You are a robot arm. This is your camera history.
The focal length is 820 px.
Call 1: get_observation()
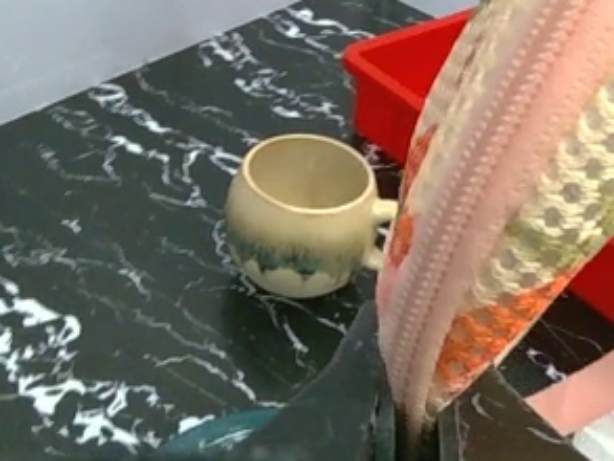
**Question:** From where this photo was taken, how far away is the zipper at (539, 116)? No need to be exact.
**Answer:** approx. 8 cm

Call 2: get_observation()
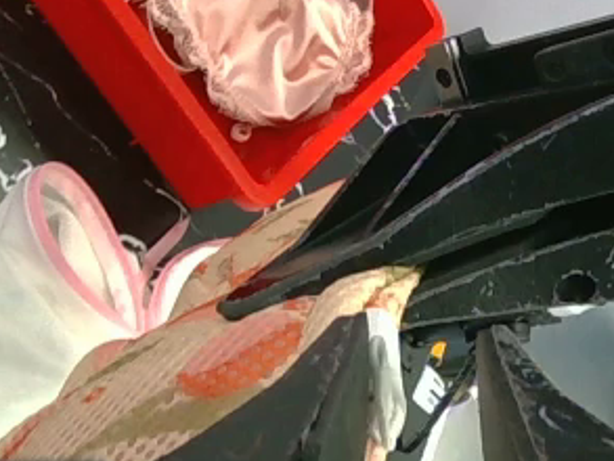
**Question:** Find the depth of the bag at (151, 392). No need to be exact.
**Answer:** approx. 18 cm

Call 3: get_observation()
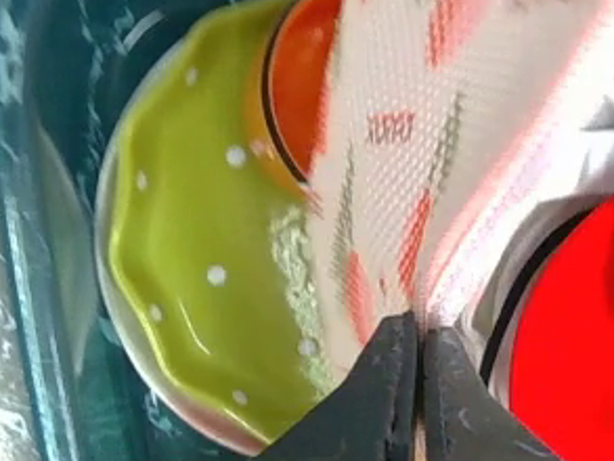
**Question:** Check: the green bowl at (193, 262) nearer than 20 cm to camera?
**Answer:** no

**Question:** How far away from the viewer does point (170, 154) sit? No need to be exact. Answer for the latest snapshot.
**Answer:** approx. 33 cm

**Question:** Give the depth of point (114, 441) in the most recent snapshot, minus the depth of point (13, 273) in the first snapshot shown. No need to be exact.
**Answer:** -23 cm

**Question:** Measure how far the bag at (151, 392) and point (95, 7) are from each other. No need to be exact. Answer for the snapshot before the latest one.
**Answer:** approx. 35 cm

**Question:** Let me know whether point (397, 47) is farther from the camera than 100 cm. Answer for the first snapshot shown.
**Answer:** no

